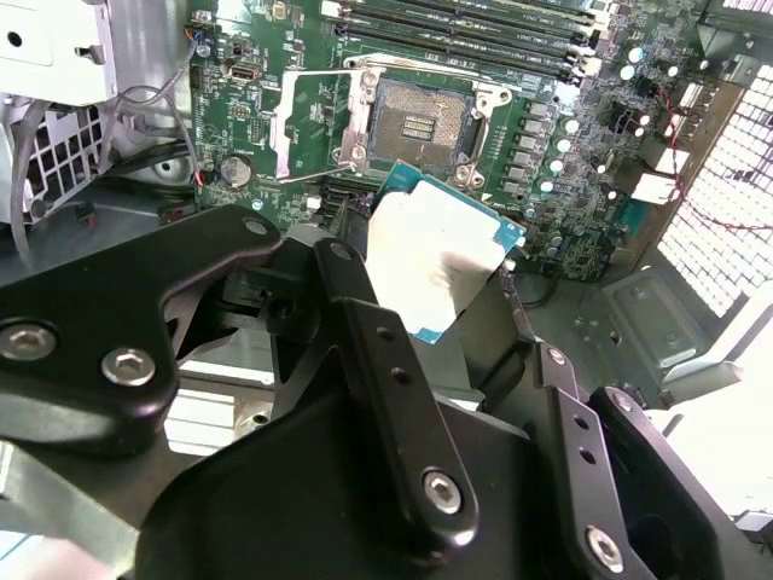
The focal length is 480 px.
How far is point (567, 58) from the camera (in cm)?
27.5
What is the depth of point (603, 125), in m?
0.30
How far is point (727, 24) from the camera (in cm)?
25.0
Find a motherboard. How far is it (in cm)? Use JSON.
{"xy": [527, 103], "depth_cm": 29.2}
